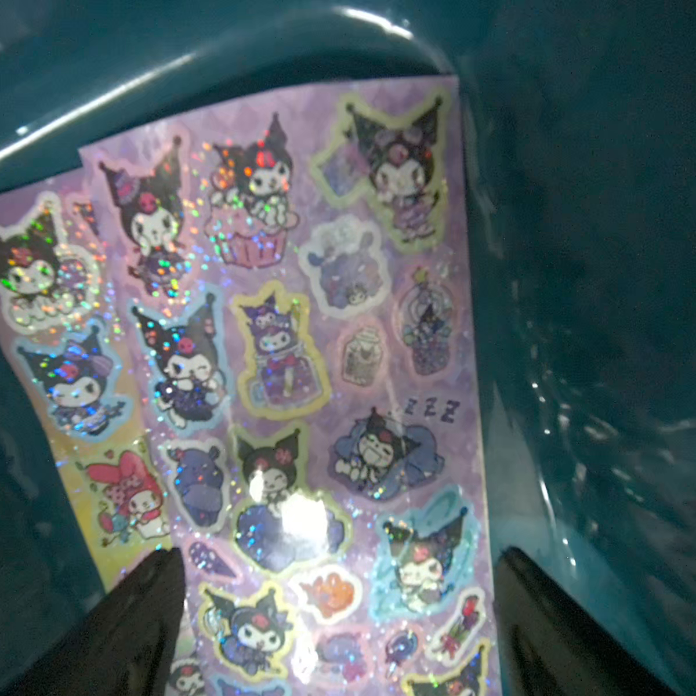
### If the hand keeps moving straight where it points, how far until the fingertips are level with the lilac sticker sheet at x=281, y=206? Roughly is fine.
1 in forward.

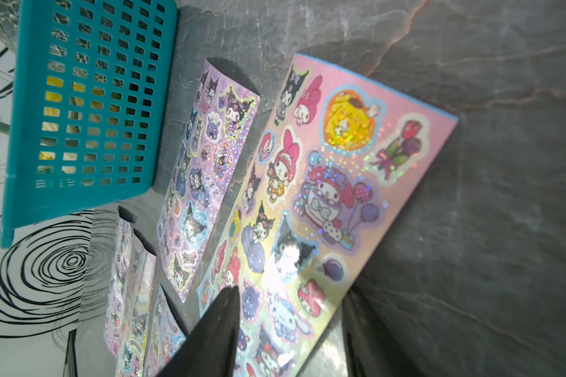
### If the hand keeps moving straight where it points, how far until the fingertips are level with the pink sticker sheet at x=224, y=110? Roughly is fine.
4 in forward.

